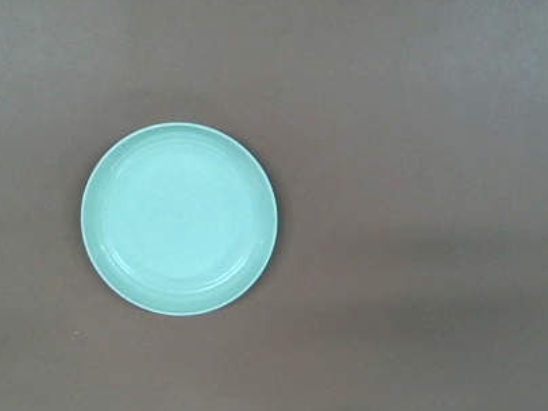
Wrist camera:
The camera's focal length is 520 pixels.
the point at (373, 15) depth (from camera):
534 millimetres
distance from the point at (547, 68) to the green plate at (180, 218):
403 millimetres
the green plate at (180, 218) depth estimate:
542 millimetres
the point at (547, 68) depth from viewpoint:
560 millimetres
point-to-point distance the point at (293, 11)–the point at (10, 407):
533 millimetres
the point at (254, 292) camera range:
569 millimetres
